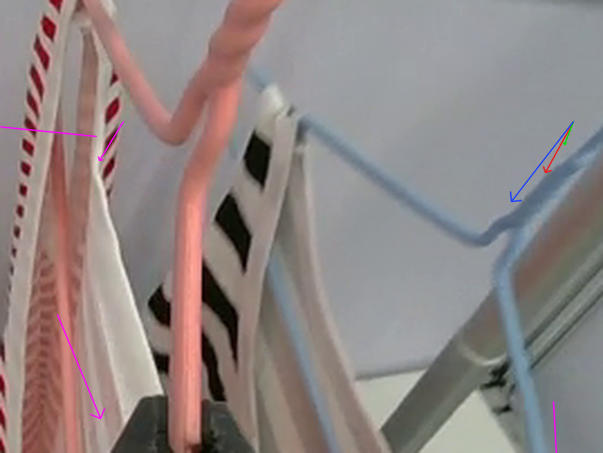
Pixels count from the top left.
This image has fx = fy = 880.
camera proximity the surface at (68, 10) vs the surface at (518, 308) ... surface at (68, 10)
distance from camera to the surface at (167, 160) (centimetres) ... 49.0
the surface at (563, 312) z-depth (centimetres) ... 87.4
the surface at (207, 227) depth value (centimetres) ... 48.6
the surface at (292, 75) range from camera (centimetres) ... 49.4
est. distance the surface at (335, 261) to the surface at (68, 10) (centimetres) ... 42.9
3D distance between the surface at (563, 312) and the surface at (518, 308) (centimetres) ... 55.2
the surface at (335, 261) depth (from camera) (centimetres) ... 65.7
